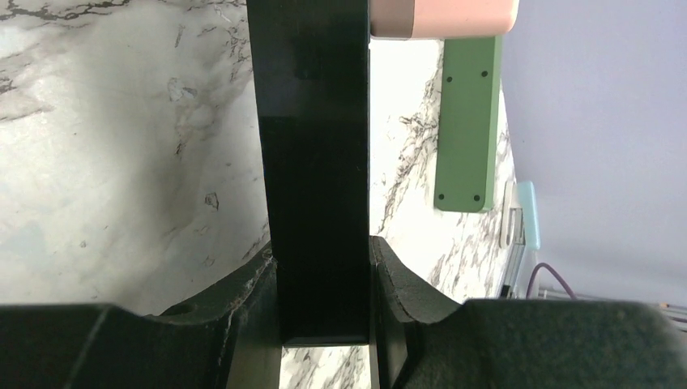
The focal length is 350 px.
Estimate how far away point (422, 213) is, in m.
0.31
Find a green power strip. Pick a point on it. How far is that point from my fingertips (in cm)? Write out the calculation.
Where the fingertips would meet: pixel (329, 243), depth ≈ 14.9 cm
Green power strip: pixel (471, 84), depth ≈ 31.7 cm
Ahead = object depth - fingertip depth = 31.7 - 14.9 = 16.8 cm
Right of the fingertips ≈ 12.0 cm
Down from the fingertips ≈ -12.2 cm
Distance = sqrt(ahead^2 + right^2 + down^2) = sqrt(16.8^2 + 12.0^2 + (-12.2)^2) = 24.0 cm
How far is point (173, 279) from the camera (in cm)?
13.5
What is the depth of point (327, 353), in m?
0.21
